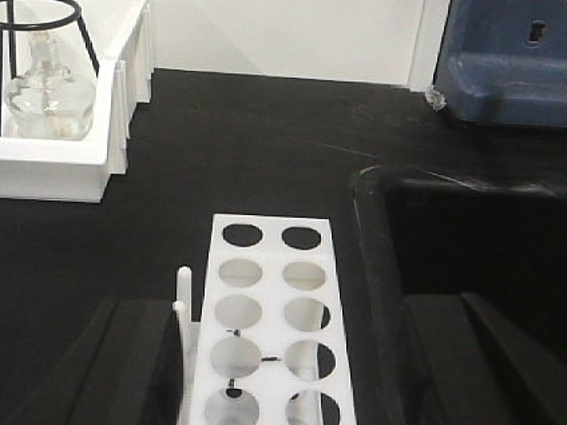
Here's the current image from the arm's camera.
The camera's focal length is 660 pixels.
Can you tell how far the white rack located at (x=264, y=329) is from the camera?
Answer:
About 0.321 m.
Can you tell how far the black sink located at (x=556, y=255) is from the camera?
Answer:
About 0.651 m.
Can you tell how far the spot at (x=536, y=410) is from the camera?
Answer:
About 0.083 m.
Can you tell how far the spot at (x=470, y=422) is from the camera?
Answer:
About 0.087 m.
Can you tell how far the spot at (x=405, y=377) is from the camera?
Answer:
About 0.109 m.
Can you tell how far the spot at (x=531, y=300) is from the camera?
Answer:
About 0.685 m.
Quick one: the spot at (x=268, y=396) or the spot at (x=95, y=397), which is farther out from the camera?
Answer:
My answer is the spot at (x=268, y=396).
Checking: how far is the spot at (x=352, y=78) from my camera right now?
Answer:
0.778 m or so.
